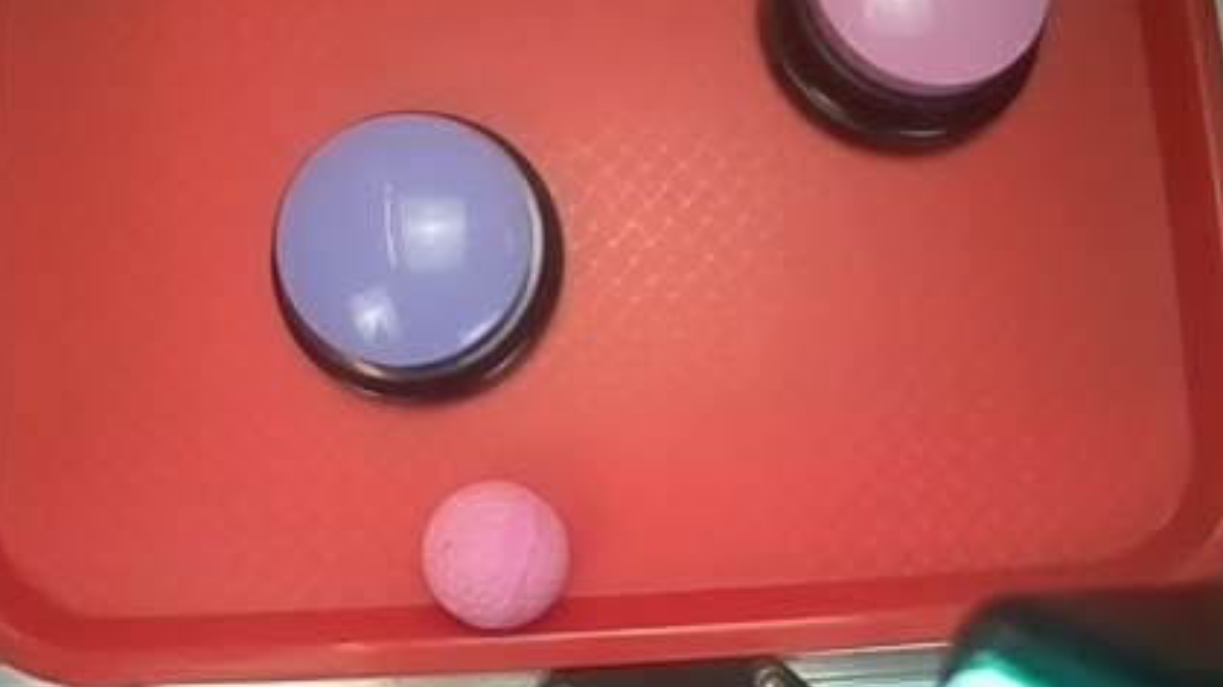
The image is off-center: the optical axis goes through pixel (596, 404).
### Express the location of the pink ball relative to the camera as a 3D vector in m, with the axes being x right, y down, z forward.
(-0.026, 0.039, 0.252)

